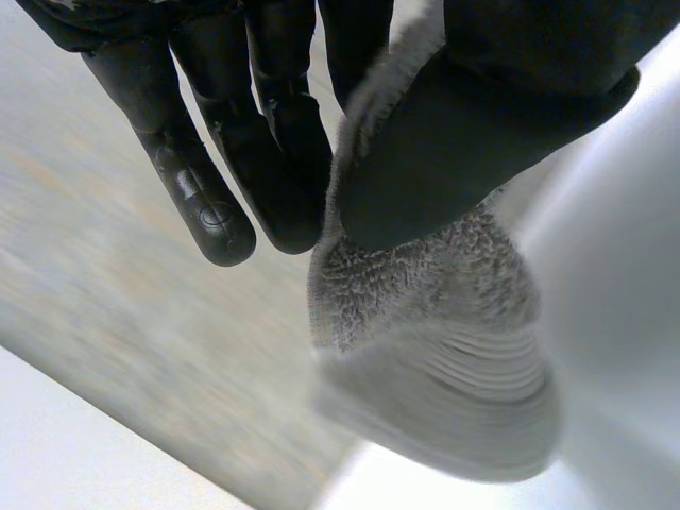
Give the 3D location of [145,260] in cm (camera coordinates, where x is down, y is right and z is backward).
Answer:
(0.3, -27.5, -58.2)

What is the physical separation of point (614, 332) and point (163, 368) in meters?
0.555

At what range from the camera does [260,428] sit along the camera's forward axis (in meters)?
0.616

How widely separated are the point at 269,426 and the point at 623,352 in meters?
0.471

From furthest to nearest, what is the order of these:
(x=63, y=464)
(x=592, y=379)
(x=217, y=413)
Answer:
(x=217, y=413), (x=63, y=464), (x=592, y=379)

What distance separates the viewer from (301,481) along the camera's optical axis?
62.7 centimetres

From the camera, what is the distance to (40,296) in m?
0.567

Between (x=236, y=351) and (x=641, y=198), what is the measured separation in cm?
53.9

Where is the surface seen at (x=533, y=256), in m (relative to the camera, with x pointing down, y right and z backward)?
(-0.003, 0.258, -0.555)

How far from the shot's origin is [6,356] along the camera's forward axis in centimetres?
54.4

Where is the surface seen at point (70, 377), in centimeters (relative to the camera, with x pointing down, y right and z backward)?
(16.7, -37.9, -57.9)

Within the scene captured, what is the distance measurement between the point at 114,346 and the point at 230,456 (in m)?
0.231

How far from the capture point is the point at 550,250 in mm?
528

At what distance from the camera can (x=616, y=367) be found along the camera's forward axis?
336 mm

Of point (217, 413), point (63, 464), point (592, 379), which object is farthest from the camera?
point (217, 413)

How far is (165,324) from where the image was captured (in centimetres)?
59.2

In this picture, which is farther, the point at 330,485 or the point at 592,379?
the point at 330,485

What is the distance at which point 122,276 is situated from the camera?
58.0 cm

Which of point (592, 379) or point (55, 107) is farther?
point (55, 107)

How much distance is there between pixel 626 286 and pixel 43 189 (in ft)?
2.280

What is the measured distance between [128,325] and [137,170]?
218 mm

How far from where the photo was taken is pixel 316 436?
2.053ft
